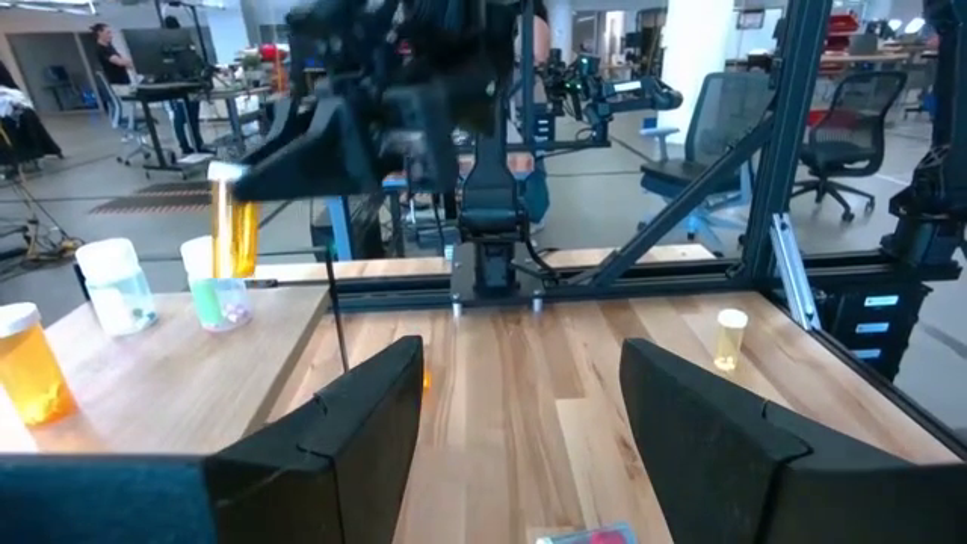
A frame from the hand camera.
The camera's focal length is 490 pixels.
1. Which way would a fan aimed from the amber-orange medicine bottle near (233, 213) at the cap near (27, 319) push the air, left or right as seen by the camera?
left
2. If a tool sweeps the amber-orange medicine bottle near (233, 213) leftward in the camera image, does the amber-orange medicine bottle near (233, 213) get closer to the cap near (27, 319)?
yes
